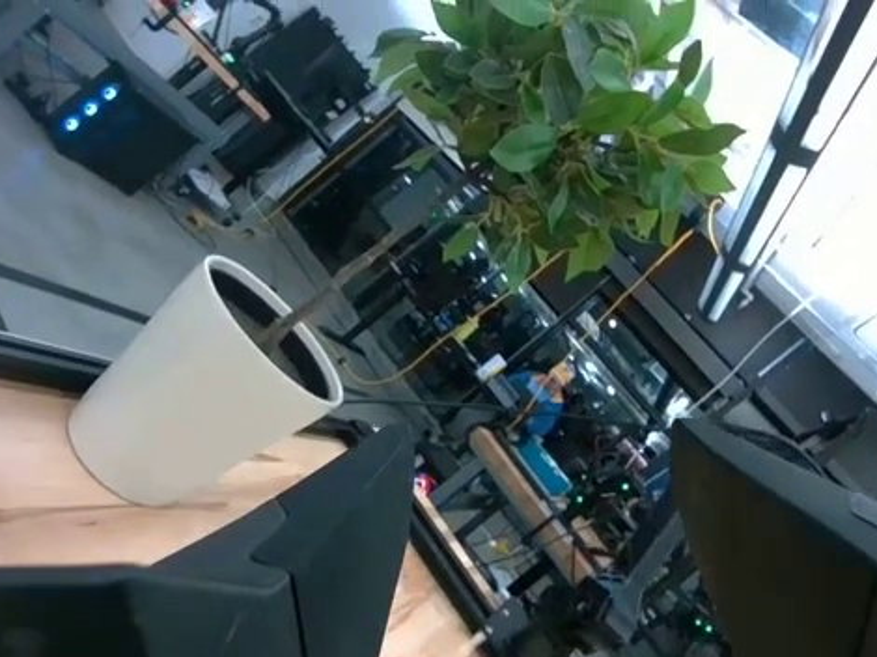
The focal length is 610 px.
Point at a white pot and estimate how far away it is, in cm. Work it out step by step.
Location: (200, 381)
Endpoints: (137, 336), (254, 454)
Size in pixels = √((254 − 137)² + (454 − 336)²) = 166 px
Real size ≈ 10.8 cm
Distance = focal length × real size / size in pixels = 610 × 10.8 / 166 = 39.7 cm
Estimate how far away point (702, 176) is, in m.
0.369
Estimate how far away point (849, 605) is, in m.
0.061
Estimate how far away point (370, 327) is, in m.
5.090
